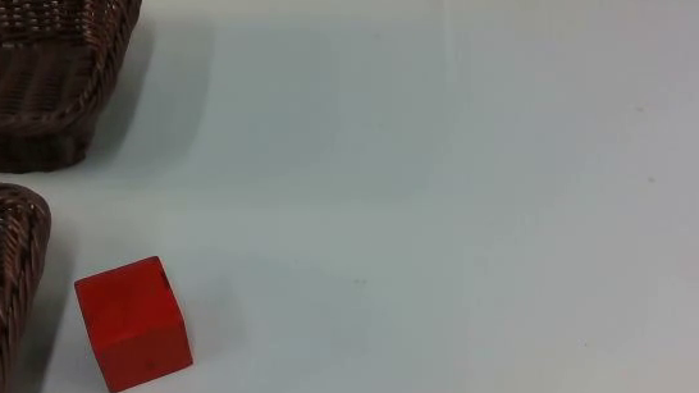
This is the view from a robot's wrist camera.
The real width of the red cube at 133,324 is roughly 5 cm.
